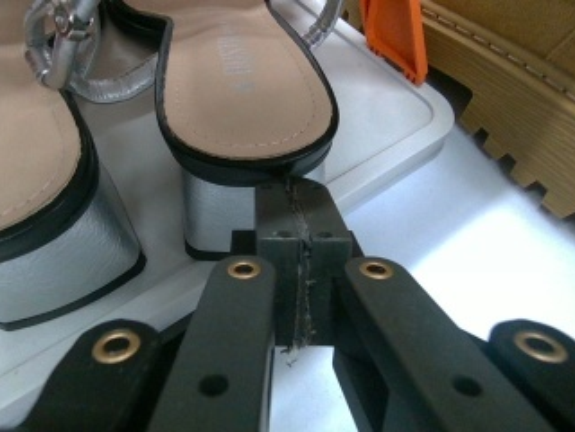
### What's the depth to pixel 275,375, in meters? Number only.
0.130

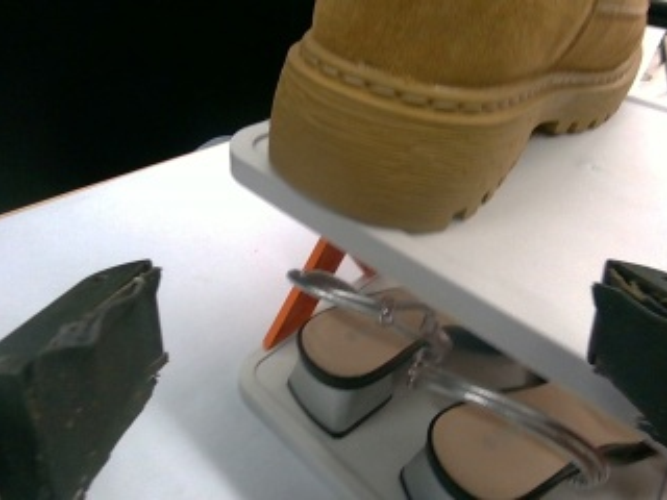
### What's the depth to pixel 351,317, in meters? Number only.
0.271

